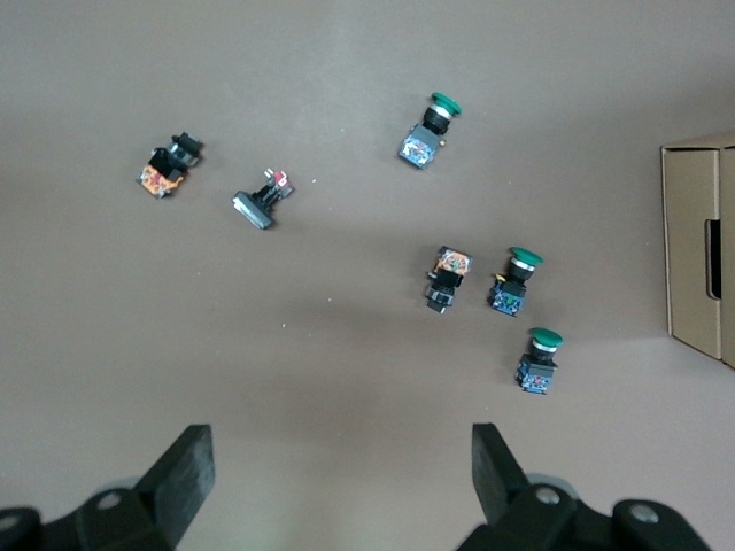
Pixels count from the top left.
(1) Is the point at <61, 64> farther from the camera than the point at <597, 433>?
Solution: Nope.
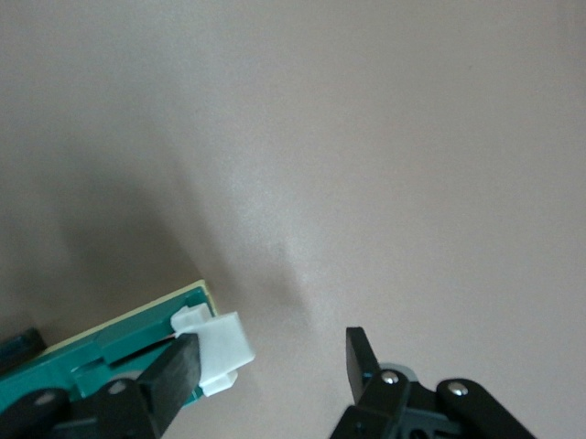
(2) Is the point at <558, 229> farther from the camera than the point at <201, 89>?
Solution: Yep.
